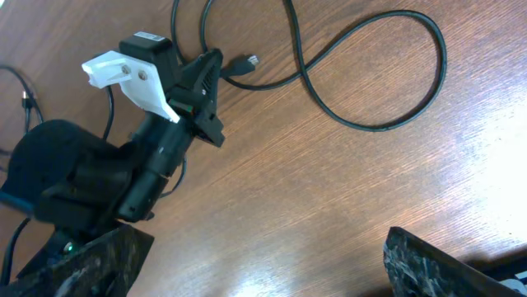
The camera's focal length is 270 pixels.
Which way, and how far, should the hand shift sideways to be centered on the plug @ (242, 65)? 25 millimetres left, roughly.
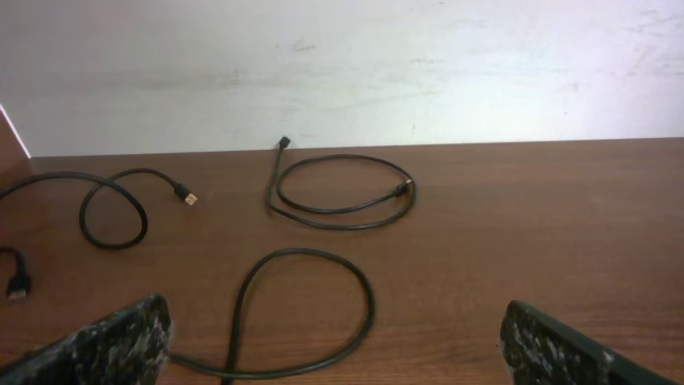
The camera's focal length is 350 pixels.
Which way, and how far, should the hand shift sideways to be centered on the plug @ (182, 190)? 216 millimetres left, roughly.
